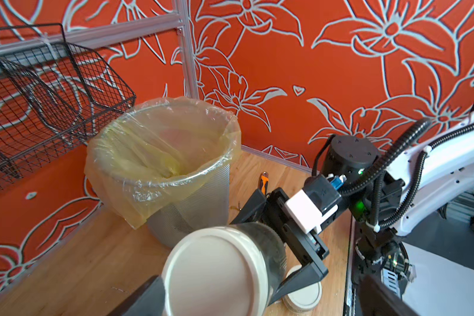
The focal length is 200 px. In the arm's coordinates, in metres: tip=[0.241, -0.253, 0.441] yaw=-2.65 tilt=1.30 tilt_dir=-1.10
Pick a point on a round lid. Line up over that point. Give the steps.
Round lid: at (214, 271)
Where the gripper would land: (258, 302)
Offset right in the image ≈ -0.026 m
Offset up in the image ≈ 0.014 m
Image right, in the arm's axes = (cos(yaw), sin(yaw)) = (cos(-2.65), sin(-2.65)) = (-0.882, -0.472)
Image up, in the arm's axes = (-sin(yaw), cos(yaw)) = (0.472, -0.882)
Move = offset right · image right + offset up · image up = -0.026 · (-0.882, -0.472) + 0.014 · (0.472, -0.882) = (0.030, 0.000) m
New position = tip + move = (0.241, -0.253) + (0.030, 0.000) = (0.271, -0.253) m
Distance to move = √(0.030² + 0.000²) = 0.030 m
Lined up before the move (within 0.02 m)? 0.030 ≥ 0.02, so no
